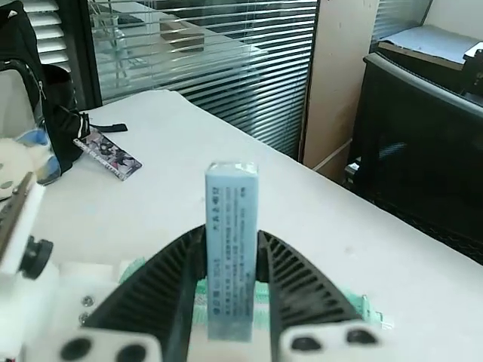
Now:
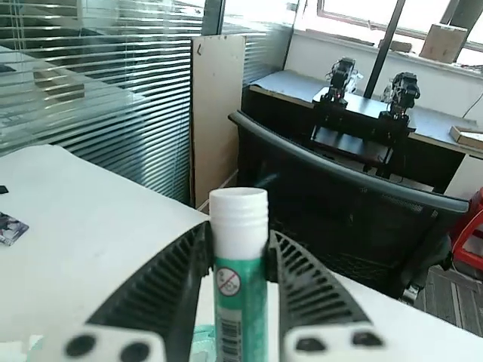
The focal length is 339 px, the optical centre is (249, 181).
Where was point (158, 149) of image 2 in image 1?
[270, 107]
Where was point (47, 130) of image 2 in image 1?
[168, 76]
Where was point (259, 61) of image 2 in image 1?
[394, 14]
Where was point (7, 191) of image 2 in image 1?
[126, 129]
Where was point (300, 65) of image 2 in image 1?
[445, 20]
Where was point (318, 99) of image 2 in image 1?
[471, 54]
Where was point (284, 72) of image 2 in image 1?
[424, 28]
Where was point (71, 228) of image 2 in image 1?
[179, 171]
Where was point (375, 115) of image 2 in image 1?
out of view
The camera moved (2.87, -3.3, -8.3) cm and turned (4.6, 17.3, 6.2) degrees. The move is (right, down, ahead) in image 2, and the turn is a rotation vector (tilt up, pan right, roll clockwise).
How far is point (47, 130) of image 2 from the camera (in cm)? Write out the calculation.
Match in image 1: (168, 76)
Lens distortion: small
Corrected for the turn = (168, 76) rotated by (-4.6, -17.3, -6.2) degrees = (40, 110)
Disparity in y = 110 - 130 = -20 px
Pixels from centre = 110 - 181 = -71 px
Depth = (focal length * move down - pixels from centre * move ahead) / disparity = (339 * (-3.3) - (-71) * (-8.3)) / (-20) = (-1118.7 - 589.3) / (-20) = -1708 / (-20) = 85.4 cm
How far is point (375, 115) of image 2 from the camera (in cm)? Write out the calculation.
Match in image 1: out of view, so can't triangulate
Depth ~ 127.1 cm
